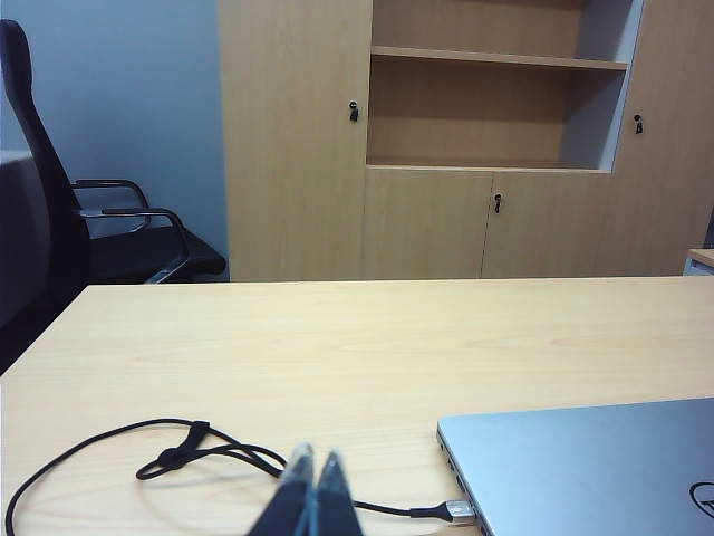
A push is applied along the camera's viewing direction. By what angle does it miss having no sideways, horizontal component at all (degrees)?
72°

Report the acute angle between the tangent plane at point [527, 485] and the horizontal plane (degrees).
2°

